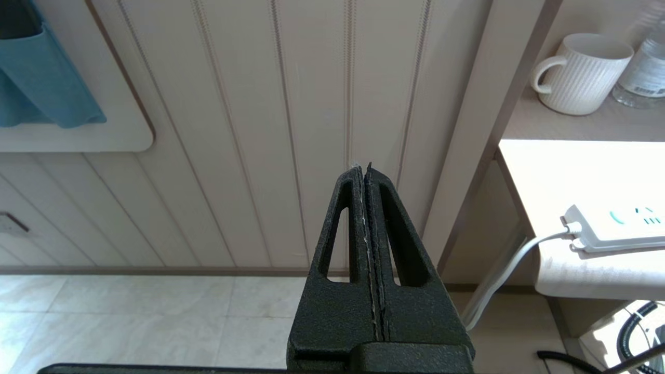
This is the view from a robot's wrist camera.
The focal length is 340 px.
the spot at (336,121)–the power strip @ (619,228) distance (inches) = 19
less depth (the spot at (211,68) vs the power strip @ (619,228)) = power strip @ (619,228)
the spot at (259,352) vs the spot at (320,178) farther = spot at (259,352)
